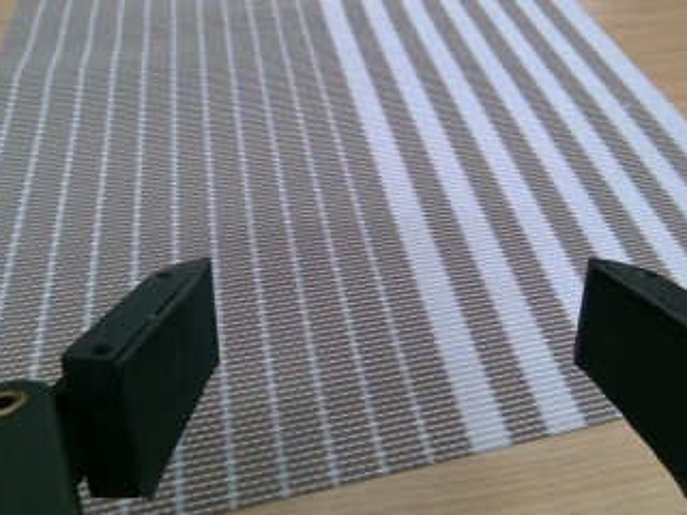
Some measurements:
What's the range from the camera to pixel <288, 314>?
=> About 14.4 centimeters.
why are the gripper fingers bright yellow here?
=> They aren't yellow, the gripper fingers are black.
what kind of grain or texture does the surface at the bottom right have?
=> light wood grain
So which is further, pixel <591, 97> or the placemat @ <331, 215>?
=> Pixel <591, 97>.
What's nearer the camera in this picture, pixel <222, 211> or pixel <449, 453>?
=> Pixel <449, 453>.
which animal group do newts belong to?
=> Newts are amphibians.
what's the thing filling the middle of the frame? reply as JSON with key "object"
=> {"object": "woven placemat"}
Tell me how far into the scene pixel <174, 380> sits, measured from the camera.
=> About 8.0 centimeters.
